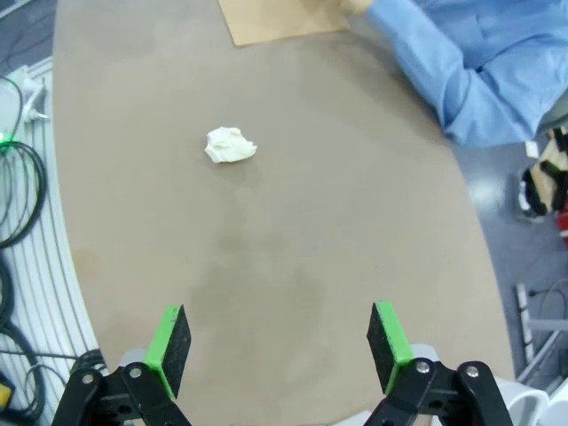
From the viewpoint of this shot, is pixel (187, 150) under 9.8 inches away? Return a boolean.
False
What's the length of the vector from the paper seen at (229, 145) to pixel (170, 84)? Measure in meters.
Approx. 0.138 meters.
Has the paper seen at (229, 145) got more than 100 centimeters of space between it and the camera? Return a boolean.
False
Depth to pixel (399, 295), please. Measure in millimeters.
Approx. 423 millimeters.
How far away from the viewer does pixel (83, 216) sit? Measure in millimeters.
Approx. 381 millimeters.
